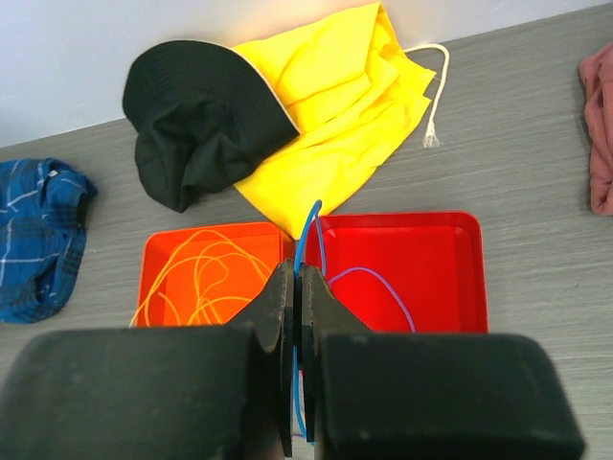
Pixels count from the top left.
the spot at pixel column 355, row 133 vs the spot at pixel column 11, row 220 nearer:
spot at pixel column 355, row 133
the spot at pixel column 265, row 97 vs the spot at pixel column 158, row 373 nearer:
spot at pixel column 158, row 373
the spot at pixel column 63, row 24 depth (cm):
44.3
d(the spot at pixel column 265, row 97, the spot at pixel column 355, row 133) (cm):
11.6
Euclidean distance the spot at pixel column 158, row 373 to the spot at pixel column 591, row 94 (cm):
54.2
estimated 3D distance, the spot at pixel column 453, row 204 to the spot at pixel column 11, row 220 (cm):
64.3
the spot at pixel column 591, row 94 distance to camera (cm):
42.3
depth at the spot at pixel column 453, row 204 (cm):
44.5
